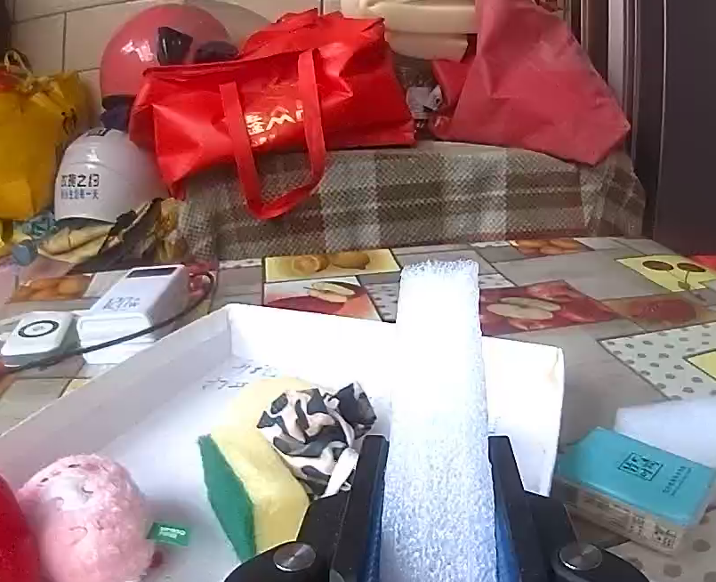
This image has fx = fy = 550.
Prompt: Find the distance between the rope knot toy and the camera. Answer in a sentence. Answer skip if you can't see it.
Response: skip

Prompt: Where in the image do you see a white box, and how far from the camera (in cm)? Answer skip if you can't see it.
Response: (x=110, y=401), 30.5cm

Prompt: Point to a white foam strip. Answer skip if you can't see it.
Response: (x=437, y=419)

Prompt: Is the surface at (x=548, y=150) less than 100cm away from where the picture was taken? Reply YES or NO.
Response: YES.

